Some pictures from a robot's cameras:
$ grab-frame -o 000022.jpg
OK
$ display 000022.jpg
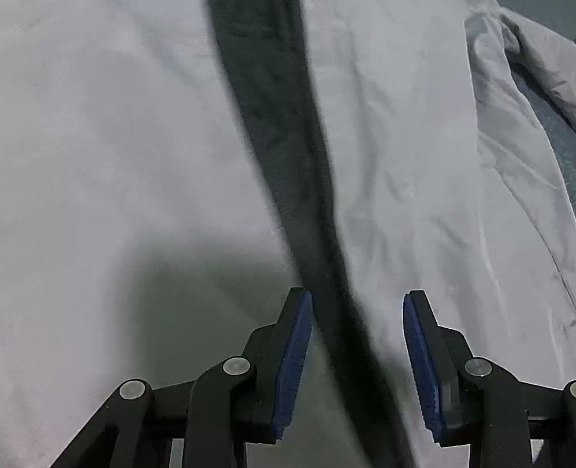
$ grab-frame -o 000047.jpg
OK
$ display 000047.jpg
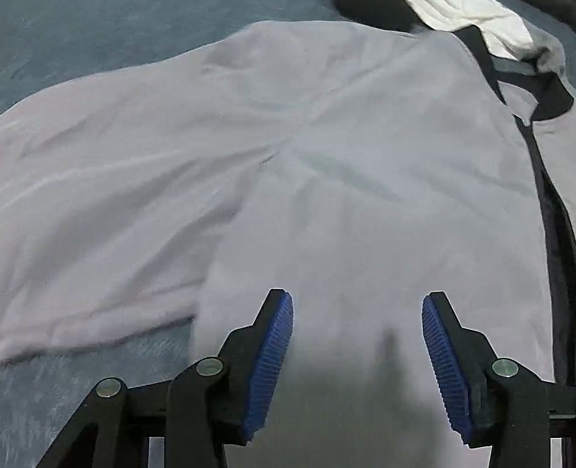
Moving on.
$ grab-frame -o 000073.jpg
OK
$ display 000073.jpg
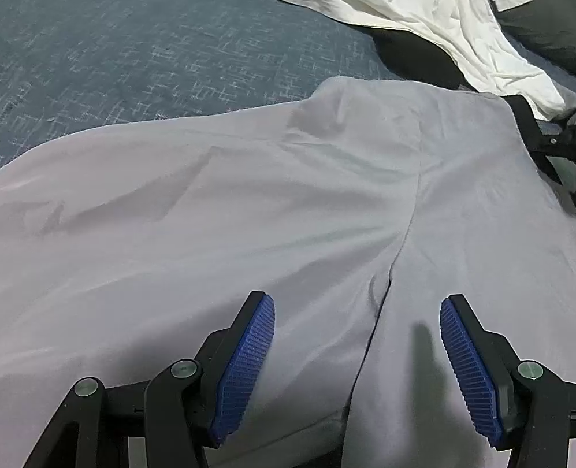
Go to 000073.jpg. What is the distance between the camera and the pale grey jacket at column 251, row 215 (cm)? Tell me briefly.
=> It's roughly 15.9 cm from the lens.
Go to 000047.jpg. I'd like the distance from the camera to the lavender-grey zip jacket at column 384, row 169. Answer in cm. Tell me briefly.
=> The lavender-grey zip jacket at column 384, row 169 sits about 20.2 cm away.
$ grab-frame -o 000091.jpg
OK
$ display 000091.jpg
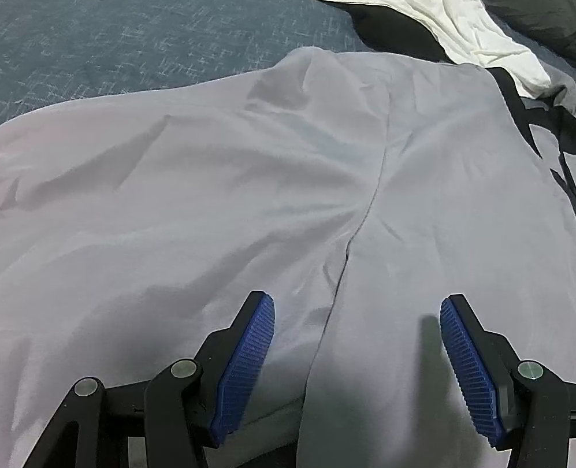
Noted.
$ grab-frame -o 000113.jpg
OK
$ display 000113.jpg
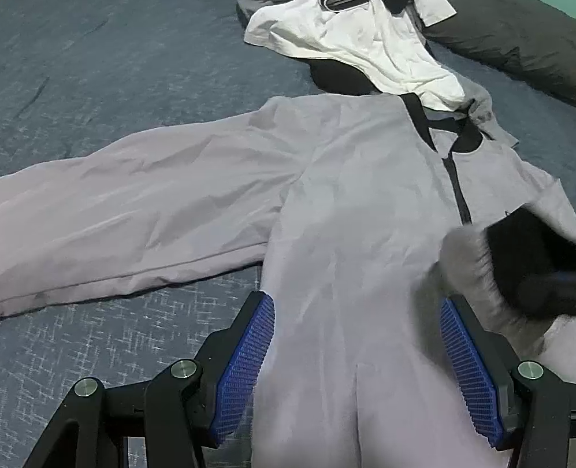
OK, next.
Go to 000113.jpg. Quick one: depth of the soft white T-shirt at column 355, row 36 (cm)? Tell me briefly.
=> About 60.3 cm from the camera.
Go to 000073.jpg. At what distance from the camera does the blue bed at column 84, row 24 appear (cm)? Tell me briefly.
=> Roughly 25.4 cm.
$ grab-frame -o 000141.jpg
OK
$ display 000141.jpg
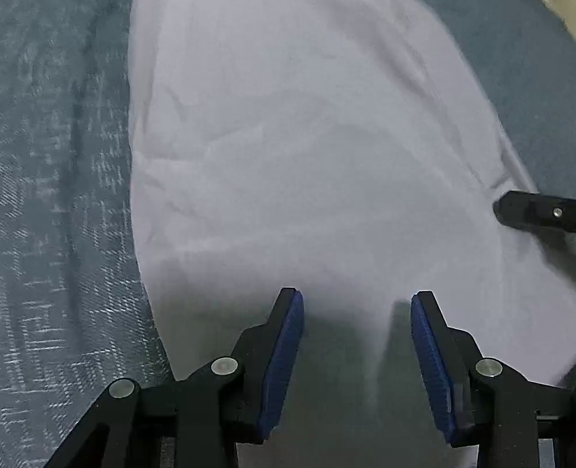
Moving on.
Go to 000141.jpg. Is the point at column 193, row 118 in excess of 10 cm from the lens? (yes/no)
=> yes
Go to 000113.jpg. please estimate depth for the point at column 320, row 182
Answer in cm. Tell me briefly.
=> 36.6 cm from the camera.
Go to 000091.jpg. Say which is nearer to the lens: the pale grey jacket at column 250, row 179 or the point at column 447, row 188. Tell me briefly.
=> The pale grey jacket at column 250, row 179 is in front.
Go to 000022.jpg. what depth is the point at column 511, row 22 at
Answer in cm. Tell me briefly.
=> Approximately 27.7 cm.
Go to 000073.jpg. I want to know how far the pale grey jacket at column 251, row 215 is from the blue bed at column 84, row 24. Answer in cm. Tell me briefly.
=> Straight line: 27.7 cm.
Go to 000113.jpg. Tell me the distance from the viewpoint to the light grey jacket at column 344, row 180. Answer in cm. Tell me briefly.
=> Close to 37.7 cm.
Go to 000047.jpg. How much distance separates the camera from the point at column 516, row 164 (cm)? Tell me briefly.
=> Its depth is about 24.4 cm.
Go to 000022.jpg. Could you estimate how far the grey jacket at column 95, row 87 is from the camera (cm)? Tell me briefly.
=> Close to 14.6 cm.
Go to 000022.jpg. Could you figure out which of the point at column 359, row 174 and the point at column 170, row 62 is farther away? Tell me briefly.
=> The point at column 359, row 174 is further.
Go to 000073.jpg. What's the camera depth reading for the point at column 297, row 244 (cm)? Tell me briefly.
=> Somewhere near 15.8 cm.
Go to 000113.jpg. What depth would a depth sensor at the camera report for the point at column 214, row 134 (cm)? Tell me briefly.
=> Looks like 36.6 cm.
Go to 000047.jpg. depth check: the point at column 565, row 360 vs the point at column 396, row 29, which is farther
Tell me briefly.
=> It's the point at column 396, row 29.
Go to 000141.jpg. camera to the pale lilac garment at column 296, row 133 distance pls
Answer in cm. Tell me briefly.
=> Somewhere near 16.0 cm.
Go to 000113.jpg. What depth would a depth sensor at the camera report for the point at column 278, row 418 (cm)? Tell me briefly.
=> Its depth is about 22.3 cm.
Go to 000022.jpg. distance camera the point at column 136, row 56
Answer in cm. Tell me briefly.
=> The camera is 15.6 cm from the point at column 136, row 56.
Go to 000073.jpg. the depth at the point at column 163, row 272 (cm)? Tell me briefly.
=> 13.5 cm, roughly.
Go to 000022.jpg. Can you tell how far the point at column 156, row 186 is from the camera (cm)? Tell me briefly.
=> About 15.1 cm from the camera.
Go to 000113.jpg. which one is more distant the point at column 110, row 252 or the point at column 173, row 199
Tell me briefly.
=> That's the point at column 173, row 199.
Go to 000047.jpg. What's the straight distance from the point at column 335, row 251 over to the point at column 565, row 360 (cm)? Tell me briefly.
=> Looks like 18.8 cm.
